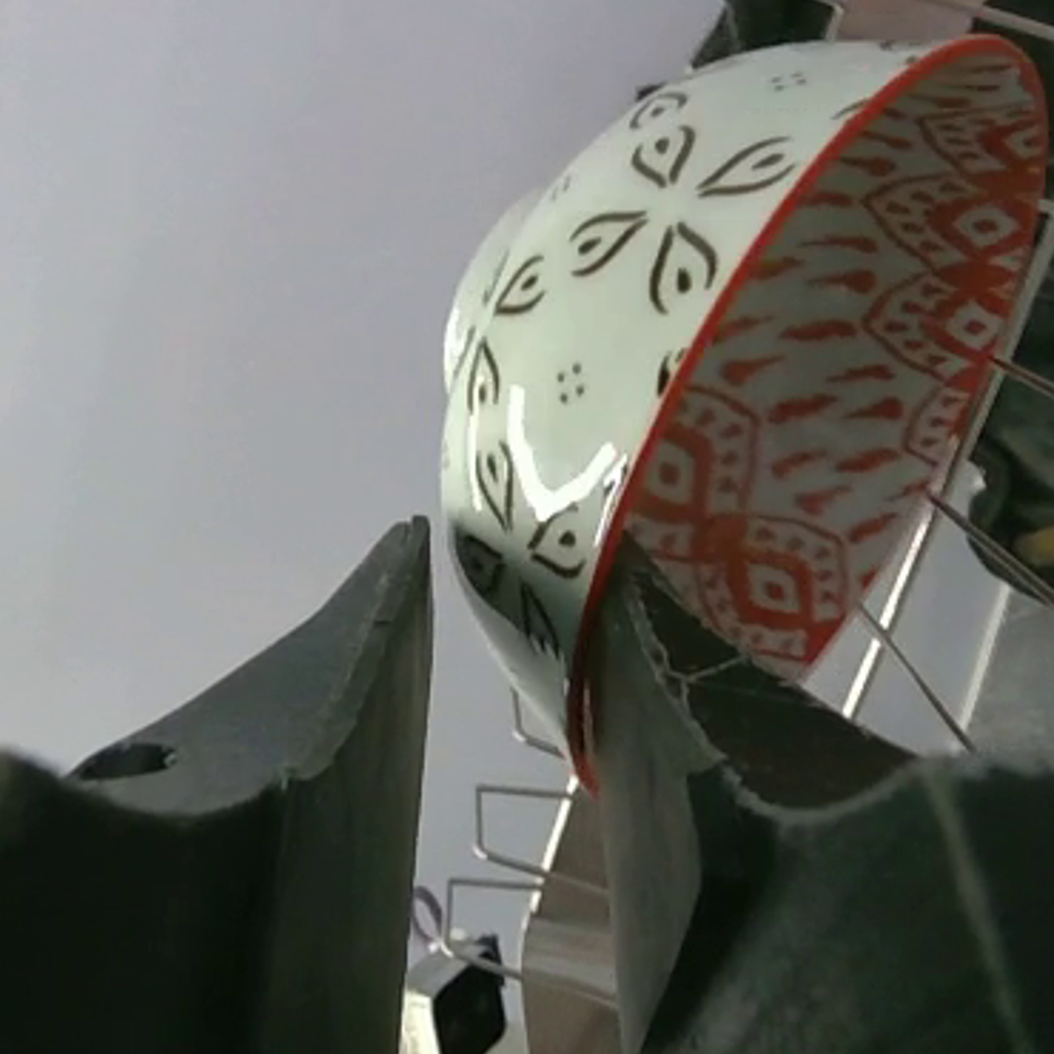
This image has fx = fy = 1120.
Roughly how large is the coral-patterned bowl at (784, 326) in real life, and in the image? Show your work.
Actual size ≈ 9.3 cm
Opposite edges: (524, 701), (887, 42)
Size in pixels = √((887 - 524)² + (701 - 42)²) = 752 px
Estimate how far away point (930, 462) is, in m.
0.21
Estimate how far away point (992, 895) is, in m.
0.03
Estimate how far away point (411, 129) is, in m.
0.74
